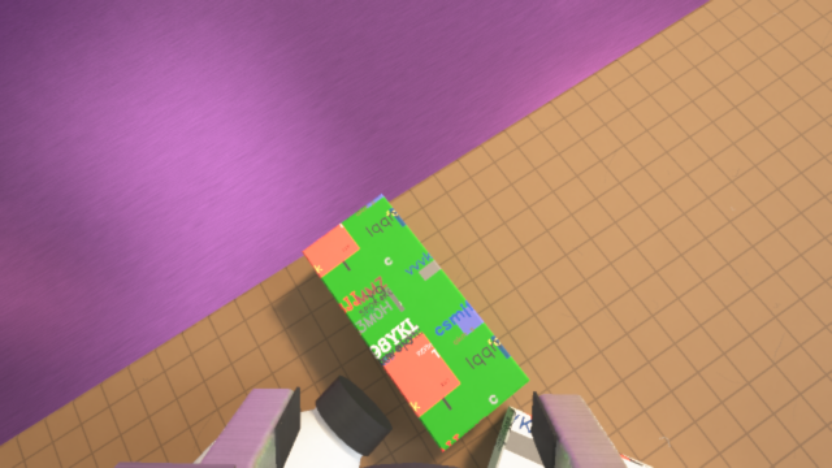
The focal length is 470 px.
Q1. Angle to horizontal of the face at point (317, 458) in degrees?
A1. 34

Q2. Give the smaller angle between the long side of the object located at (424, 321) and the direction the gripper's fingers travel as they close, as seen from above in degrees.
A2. 52

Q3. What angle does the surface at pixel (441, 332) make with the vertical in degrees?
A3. 90

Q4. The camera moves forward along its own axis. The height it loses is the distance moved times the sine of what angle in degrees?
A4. 73

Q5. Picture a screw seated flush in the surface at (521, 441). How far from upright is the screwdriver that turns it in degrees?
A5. 0

